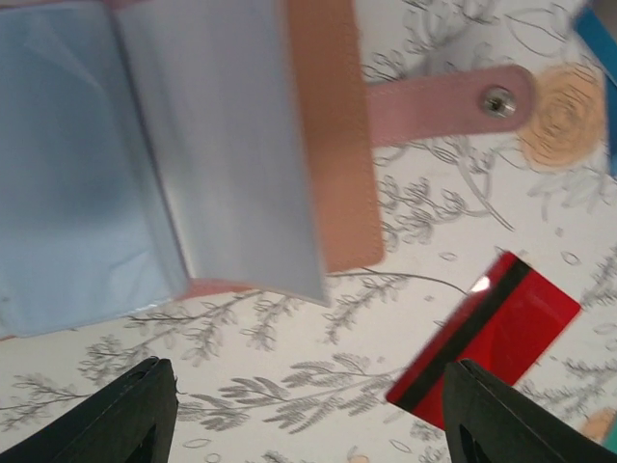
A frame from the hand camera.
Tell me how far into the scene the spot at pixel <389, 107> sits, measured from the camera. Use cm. Depth: 14.8 centimeters.
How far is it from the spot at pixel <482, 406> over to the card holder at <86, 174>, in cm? Approximately 12.1 centimeters.
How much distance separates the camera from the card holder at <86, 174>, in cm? The camera is 12.5 centimeters from the card holder at <86, 174>.
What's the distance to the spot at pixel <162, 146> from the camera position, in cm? The camera is 13.5 centimeters from the spot at pixel <162, 146>.
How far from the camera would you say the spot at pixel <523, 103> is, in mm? I'd estimate 132 millimeters.
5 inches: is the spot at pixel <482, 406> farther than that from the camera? No.
